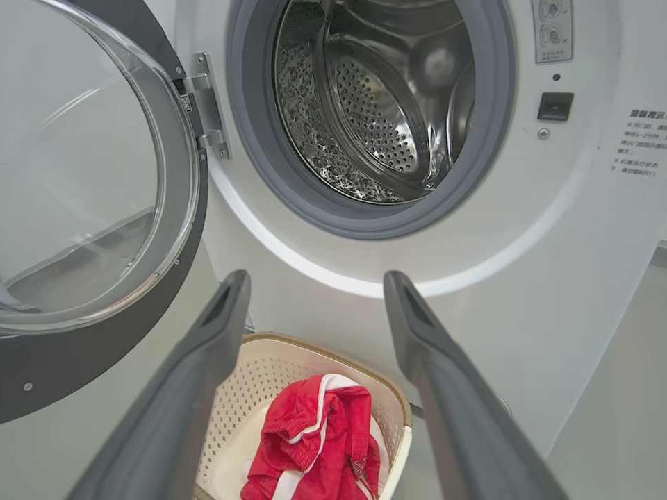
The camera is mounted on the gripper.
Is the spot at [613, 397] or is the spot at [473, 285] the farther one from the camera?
the spot at [613, 397]

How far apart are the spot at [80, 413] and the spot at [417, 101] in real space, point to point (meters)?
0.873m

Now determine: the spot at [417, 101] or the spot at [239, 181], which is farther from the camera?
the spot at [417, 101]

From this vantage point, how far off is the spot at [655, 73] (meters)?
0.239m

